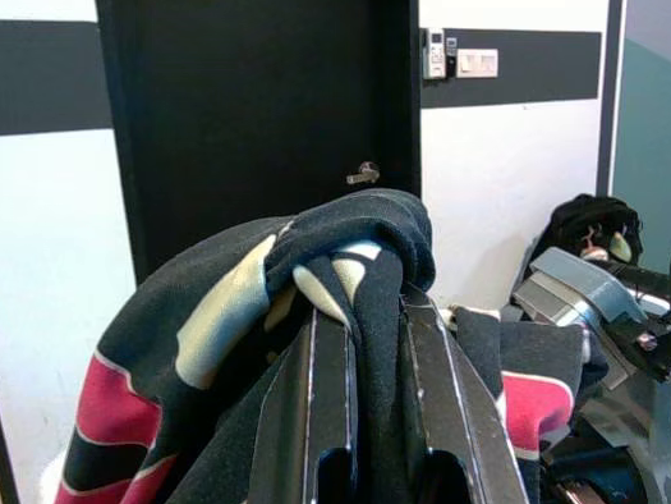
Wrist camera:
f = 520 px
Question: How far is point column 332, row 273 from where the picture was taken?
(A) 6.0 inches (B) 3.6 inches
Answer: (B) 3.6 inches

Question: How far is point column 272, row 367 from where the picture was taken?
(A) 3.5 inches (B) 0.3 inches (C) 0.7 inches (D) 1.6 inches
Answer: (A) 3.5 inches

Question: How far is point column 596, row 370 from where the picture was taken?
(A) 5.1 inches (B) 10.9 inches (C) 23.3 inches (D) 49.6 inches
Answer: (A) 5.1 inches

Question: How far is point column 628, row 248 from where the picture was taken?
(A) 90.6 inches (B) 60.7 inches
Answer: (B) 60.7 inches

